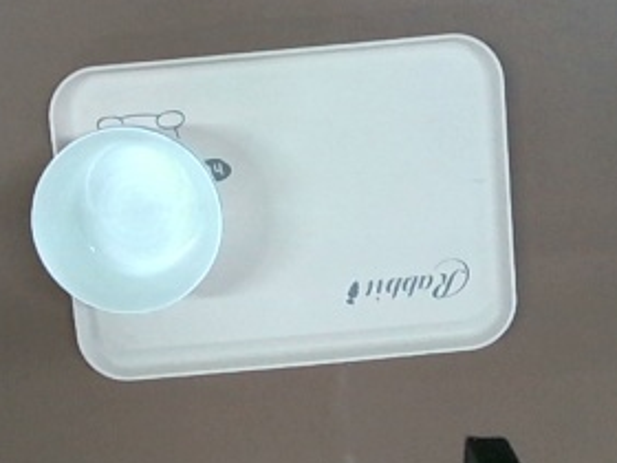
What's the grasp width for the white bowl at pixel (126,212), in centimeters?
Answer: 12 centimeters
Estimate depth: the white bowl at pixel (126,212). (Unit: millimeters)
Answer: The camera is 574 millimeters from the white bowl at pixel (126,212).
